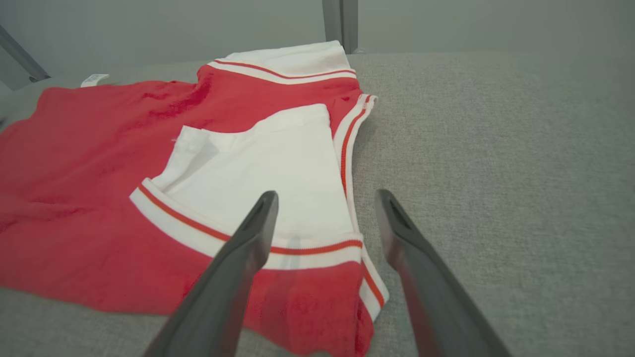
Q1. From where the camera is, is the surface at (536,237) the more distant one compared to the surface at (46,219)?
1: Yes
2: No
A1. 2: No

Q2. From where the camera is, is the surface at (371,341) the more distant one compared to the surface at (270,14)?
1: Yes
2: No
A2. 2: No

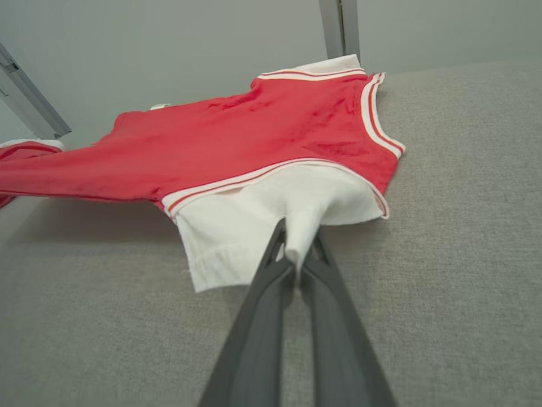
Q3. From where the camera is, is the surface at (514,259) the more distant one compared to the surface at (43,87)?
1: Yes
2: No
A3. 2: No

Q4. From where the camera is, is the surface at (359,53) the more distant one compared to the surface at (451,383)?
1: No
2: Yes
A4. 2: Yes

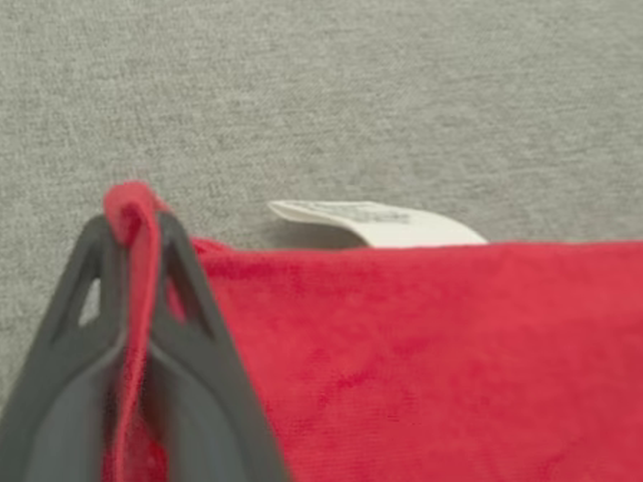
Q5. From where the camera is, is the surface at (620,134) the more distant one compared to the surface at (514,319)?
1: No
2: Yes
A5. 2: Yes

Q6. From where the camera is, is the surface at (211,464) the more distant one compared to the surface at (642,223)?
1: No
2: Yes
A6. 1: No

